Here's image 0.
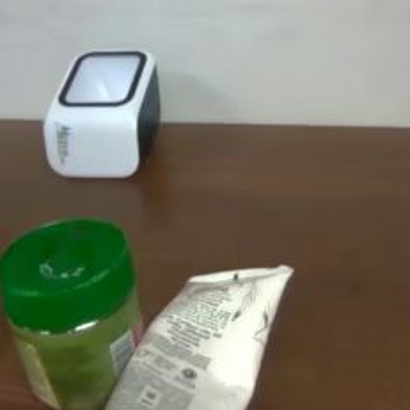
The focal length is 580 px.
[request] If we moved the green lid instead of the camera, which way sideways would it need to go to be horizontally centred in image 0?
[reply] right
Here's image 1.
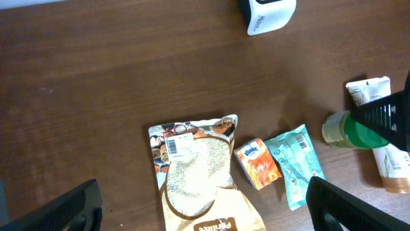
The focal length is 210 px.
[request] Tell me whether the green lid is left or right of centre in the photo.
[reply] right
